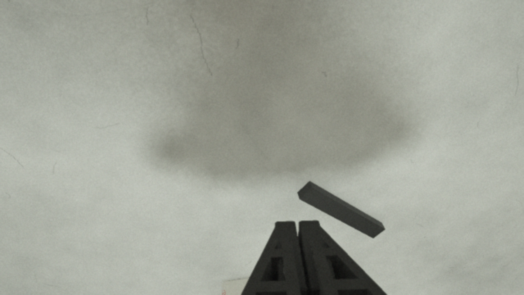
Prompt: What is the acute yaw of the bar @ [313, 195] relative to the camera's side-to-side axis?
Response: 39°

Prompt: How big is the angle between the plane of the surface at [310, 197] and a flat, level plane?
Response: 0°

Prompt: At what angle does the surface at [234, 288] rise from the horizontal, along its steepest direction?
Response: 90°

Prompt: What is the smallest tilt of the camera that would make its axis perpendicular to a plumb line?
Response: 54°

